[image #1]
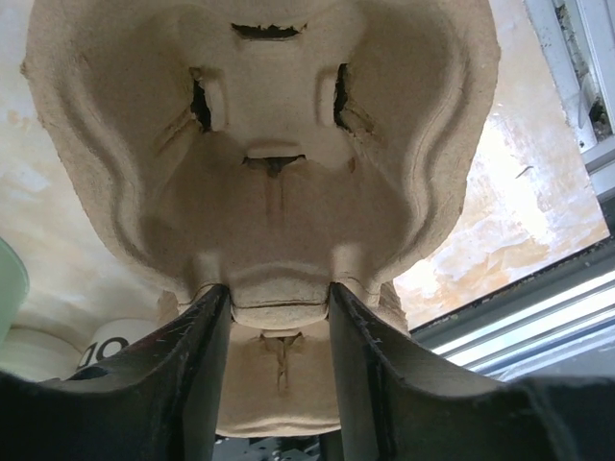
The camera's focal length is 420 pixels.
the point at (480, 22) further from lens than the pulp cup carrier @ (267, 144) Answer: No.
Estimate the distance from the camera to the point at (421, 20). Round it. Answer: 4 inches.
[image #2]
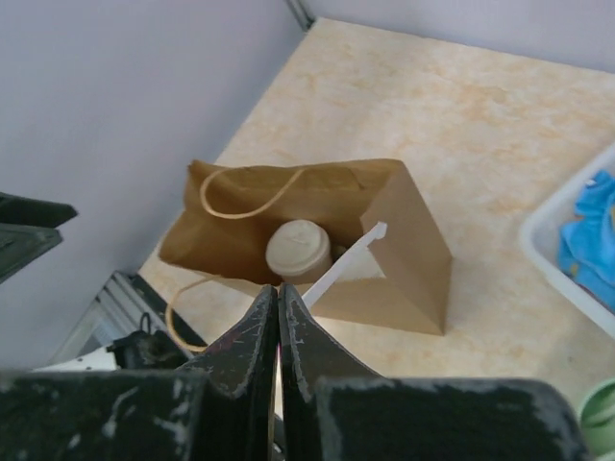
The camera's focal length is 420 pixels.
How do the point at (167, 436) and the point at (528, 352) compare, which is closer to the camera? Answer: The point at (167, 436).
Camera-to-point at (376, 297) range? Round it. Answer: 16 inches.
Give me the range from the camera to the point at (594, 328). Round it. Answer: 20 inches.
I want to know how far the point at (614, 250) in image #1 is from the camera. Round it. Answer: 11 inches.
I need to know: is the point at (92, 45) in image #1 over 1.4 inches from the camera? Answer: Yes.
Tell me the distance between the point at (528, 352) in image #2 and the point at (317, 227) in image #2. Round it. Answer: 12 inches.
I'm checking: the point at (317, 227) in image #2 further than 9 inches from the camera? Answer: Yes.
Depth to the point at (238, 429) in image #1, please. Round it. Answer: 6 inches.
